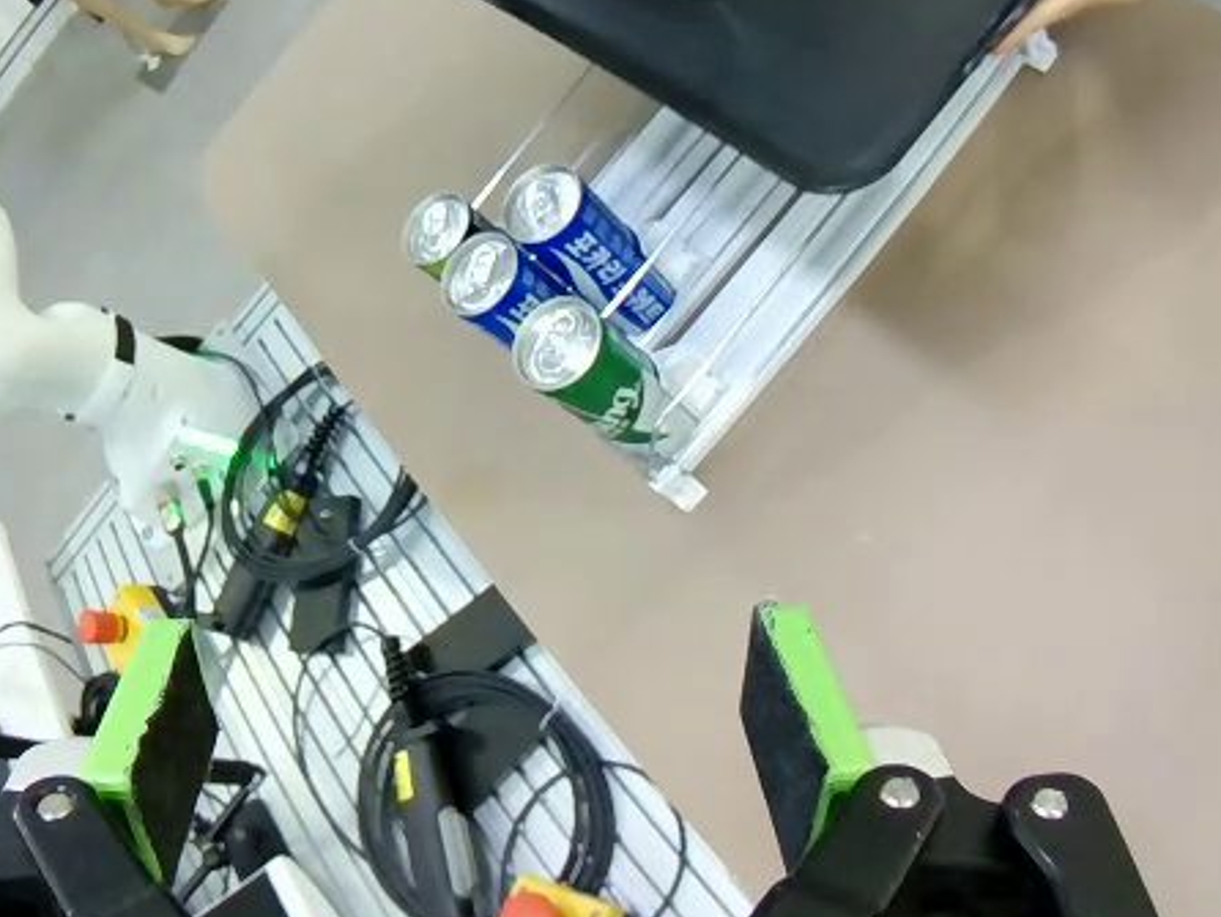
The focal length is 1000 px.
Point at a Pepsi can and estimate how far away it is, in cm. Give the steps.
Location: (491, 283)
Opposite edges: (473, 320), (525, 253)
Apparent size = √((525 - 473)² + (320 - 253)²) = 85 px
Real size ≈ 4.7 cm
Depth = focal length × real size / apparent size = 1000 × 4.7 / 85 = 55.3 cm
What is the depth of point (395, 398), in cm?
75.9
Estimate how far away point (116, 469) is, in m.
0.982
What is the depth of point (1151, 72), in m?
0.514
